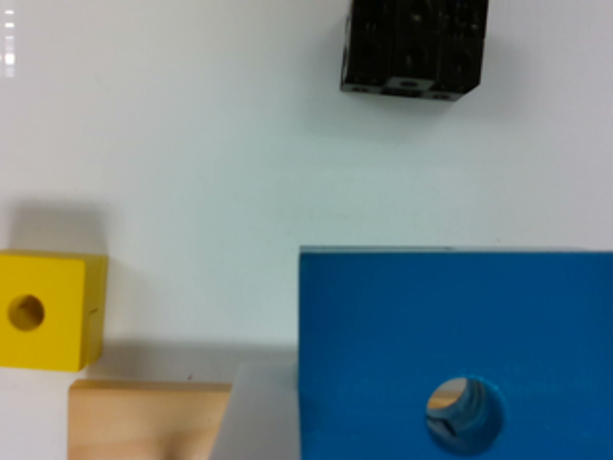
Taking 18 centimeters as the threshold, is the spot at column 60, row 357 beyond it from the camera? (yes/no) Yes
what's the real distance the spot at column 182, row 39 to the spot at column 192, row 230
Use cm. ~9.3 centimeters
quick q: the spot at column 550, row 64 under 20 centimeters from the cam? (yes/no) No
